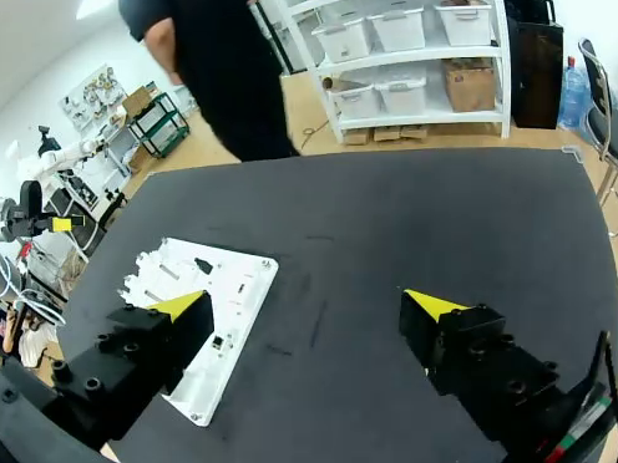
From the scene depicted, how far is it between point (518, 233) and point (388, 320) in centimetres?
19.0

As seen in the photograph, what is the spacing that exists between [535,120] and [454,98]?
1.793ft

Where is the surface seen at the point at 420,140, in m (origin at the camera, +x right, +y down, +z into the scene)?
(0.655, -0.527, 1.383)

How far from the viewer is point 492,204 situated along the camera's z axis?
28.1 centimetres

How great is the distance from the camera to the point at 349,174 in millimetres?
421

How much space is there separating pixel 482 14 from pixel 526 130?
0.734 metres

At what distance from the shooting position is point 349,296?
0.974ft

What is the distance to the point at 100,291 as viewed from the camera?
1.709 ft

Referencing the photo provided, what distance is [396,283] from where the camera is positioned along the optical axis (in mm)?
283

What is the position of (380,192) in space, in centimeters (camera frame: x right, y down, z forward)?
(10.4, -5.6, 37.2)

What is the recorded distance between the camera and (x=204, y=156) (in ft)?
7.644

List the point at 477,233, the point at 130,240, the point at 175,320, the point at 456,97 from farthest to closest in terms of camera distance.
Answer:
the point at 456,97 → the point at 130,240 → the point at 477,233 → the point at 175,320

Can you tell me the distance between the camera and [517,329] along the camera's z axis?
0.190 m

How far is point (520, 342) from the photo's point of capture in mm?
180

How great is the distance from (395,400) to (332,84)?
1.584 m

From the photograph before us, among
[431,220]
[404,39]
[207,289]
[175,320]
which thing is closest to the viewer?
[175,320]

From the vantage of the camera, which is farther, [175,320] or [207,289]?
[207,289]

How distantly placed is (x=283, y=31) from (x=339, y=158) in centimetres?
302.2

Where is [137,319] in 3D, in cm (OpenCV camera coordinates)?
(-5.6, 3.1, 7.1)

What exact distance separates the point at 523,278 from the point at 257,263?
34.6cm

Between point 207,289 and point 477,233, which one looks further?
point 207,289

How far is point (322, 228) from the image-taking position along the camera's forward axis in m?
0.376

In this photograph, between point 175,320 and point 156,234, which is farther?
point 156,234
